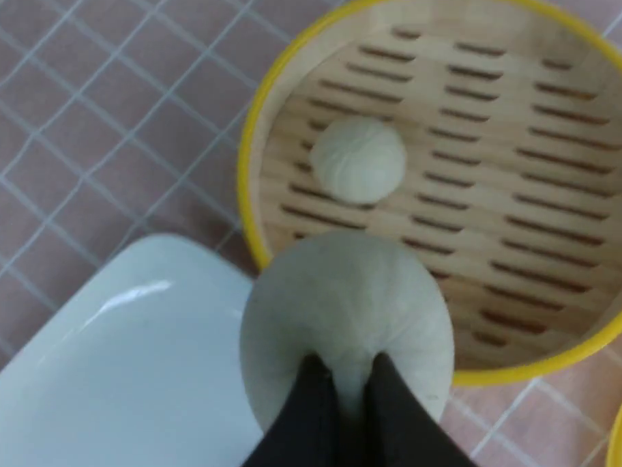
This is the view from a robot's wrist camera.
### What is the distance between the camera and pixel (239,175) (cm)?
~33.2 cm

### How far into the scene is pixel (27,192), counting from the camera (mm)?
~419 mm

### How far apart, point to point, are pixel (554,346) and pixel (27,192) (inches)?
~13.4 in

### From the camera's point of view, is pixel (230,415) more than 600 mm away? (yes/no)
no

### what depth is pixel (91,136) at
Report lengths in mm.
~420 mm

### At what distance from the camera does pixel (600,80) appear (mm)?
~336 mm

